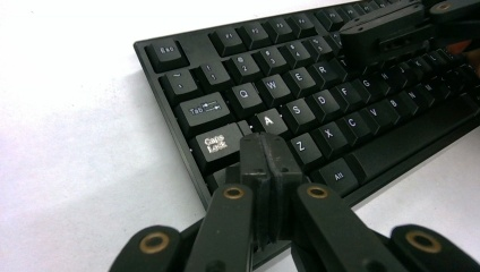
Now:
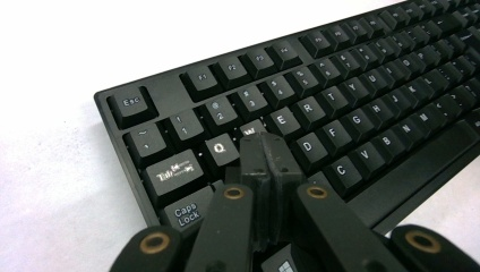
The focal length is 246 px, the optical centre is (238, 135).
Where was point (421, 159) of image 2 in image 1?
[425, 121]
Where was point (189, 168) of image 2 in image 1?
[218, 107]
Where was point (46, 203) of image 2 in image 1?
[88, 133]
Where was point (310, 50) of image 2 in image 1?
[325, 24]
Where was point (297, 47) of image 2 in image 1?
[313, 20]
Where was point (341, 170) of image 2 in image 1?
[352, 122]
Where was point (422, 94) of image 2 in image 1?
[427, 68]
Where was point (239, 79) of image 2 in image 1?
[261, 41]
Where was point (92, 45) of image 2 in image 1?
[127, 10]
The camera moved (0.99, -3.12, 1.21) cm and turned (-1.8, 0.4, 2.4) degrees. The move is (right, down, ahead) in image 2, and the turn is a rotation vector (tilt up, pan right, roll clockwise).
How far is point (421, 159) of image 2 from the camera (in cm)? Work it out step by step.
Match in image 1: (425, 121)
Lens distortion: small
Corrected for the turn = (425, 121) rotated by (1.8, -0.4, -2.4) degrees = (422, 106)
Shift in y = 106 - 159 = -53 px
Pixels from centre = 106 - 135 = -29 px
Depth = (focal length · move down - pixels from centre · move ahead) / shift = (246 · (-3.12) - (-29) · 1.21) / (-53) = (-767.52 - (-35.09)) / (-53) = -732.43 / (-53) = 13.8 cm
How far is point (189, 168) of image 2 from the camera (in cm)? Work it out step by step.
Match in image 1: (218, 107)
Lens distortion: small
Corrected for the turn = (218, 107) rotated by (1.8, -0.4, -2.4) degrees = (215, 100)
Shift in y = 100 - 168 = -68 px
Pixels from centre = 100 - 135 = -35 px
Depth = (focal length · move down - pixels from centre · move ahead) / shift = (246 · (-3.12) - (-35) · 1.21) / (-68) = (-767.52 - (-42.35)) / (-68) = -725.17 / (-68) = 10.7 cm
